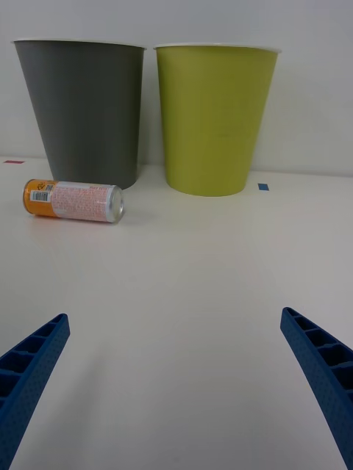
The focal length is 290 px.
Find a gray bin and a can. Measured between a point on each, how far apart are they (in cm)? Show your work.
Gray bin: pixel (87, 111), depth ~ 43.2 cm
Can: pixel (48, 198), depth ~ 39.7 cm
Offset across the image ~ 14.2 cm
Depth offset = 43.2 - 39.7 = 3.5 cm
Total distance = sqrt(offset across the image**2 + depth offset**2) = sqrt(14.2**2 + 3.5**2) = 14.6 cm
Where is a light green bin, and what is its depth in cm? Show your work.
Location: (212, 111)
Opposite edges: (217, 44), (217, 195)
Size in the image = 195 - 44 = 151 px
Real size ~ 22.9 cm
Depth = focal length * real size / size in the image = 290 * 22.9 / 151 = 44.0 cm
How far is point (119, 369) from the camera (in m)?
0.217
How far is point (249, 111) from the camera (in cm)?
44.9
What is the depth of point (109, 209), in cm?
39.1
